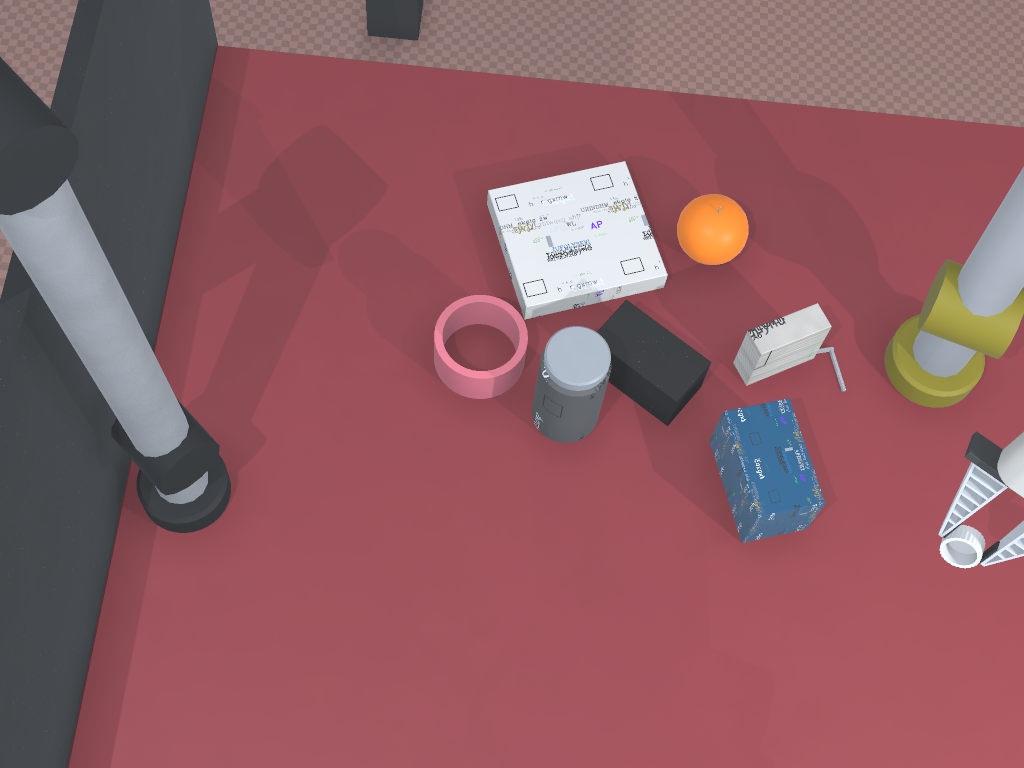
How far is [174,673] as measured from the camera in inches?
51.60

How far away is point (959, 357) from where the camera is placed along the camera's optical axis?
1.402m

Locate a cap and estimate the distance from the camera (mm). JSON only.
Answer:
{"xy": [963, 547], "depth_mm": 1045}

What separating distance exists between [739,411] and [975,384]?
0.853 feet

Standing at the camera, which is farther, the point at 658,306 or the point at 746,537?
the point at 658,306

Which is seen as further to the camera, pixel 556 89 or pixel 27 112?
pixel 556 89

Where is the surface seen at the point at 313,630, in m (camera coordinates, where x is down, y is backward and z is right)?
(0.227, -1.335, -0.183)

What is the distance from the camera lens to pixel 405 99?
5.211 ft

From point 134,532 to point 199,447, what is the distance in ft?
0.573

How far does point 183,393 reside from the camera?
4.680 feet

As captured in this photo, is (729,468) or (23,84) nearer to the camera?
(23,84)

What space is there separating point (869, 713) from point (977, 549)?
1.179ft

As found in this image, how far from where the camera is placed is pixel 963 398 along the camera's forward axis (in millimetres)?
1466

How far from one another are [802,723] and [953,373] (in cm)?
38.3

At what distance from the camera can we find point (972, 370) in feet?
4.750

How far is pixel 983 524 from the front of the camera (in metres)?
1.417

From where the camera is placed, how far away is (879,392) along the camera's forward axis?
4.825 ft

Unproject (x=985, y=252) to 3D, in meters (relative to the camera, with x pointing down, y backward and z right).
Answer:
(-0.117, -1.286, 0.421)
